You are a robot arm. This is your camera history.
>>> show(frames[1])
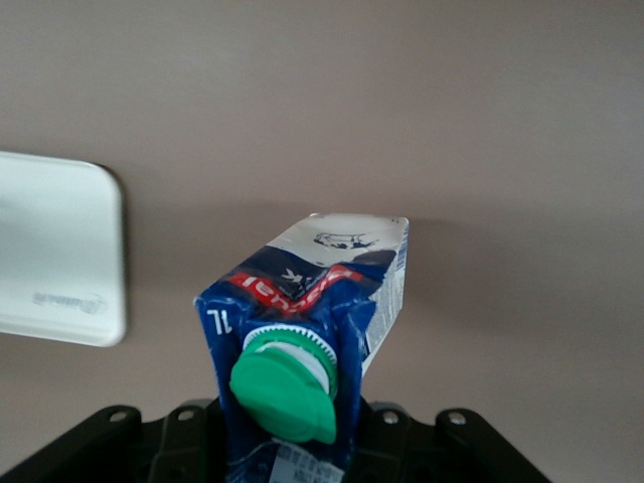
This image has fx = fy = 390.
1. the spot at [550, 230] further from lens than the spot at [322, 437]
yes
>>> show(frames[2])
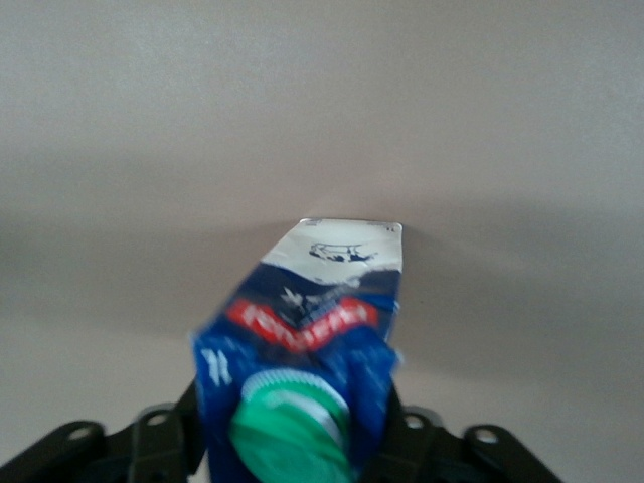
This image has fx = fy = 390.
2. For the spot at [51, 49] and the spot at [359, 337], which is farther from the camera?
That would be the spot at [51, 49].
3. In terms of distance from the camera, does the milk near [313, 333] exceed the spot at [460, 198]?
no
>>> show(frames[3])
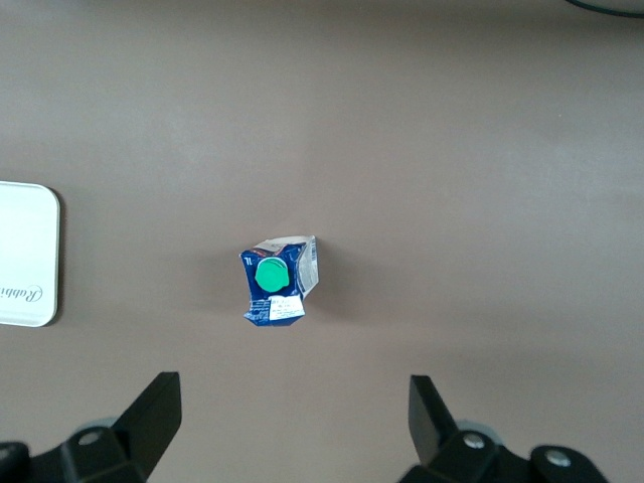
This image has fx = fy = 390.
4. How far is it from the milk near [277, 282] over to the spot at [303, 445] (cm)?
About 35.3 cm apart.
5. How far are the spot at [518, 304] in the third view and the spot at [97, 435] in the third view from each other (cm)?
Roughly 57.3 cm in a straight line.
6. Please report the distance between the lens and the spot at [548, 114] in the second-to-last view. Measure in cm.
It's about 24.7 cm away.
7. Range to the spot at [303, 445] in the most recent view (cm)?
60.3 cm or so.
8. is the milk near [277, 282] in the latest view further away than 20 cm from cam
yes
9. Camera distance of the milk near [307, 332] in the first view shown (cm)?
11.0 cm or so.
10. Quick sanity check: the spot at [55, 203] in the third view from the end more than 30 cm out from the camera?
yes
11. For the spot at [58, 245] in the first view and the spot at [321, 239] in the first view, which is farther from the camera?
the spot at [58, 245] in the first view
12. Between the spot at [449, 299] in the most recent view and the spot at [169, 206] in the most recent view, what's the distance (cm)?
Estimated: 43.6 cm.
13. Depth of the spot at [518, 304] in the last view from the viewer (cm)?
The depth is 56.4 cm.
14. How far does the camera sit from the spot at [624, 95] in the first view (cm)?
About 35.2 cm from the camera.
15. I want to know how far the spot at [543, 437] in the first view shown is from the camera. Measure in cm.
Roughly 45.8 cm from the viewpoint.
